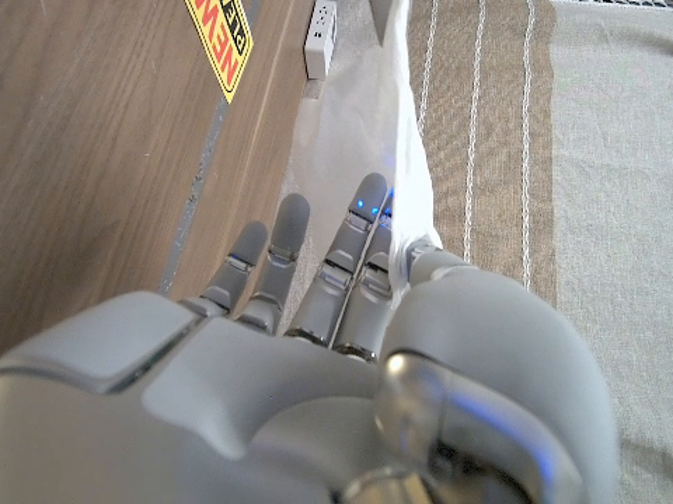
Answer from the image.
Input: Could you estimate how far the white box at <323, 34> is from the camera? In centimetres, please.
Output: 69.2 cm
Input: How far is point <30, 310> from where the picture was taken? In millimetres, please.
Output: 195 mm
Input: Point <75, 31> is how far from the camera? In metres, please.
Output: 0.203 m
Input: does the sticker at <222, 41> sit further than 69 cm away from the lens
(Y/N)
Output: N
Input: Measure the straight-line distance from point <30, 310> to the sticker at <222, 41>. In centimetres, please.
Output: 31.1 cm
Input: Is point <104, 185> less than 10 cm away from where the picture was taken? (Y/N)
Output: N
